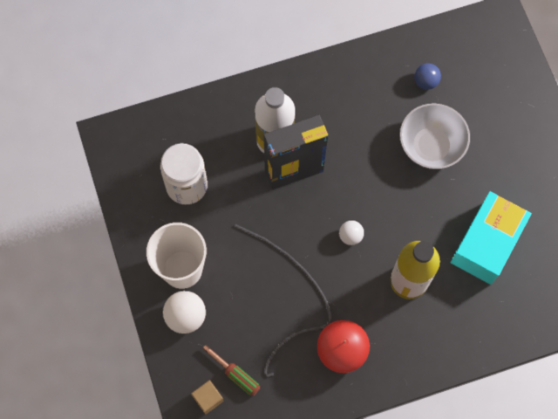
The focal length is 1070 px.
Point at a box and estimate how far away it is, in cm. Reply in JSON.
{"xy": [491, 238], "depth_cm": 170.1}
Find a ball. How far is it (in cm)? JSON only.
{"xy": [184, 312], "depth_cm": 165.9}
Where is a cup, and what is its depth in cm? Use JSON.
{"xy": [177, 254], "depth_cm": 175.1}
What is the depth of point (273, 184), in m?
1.764
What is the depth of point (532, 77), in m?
1.854
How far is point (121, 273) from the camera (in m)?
1.745
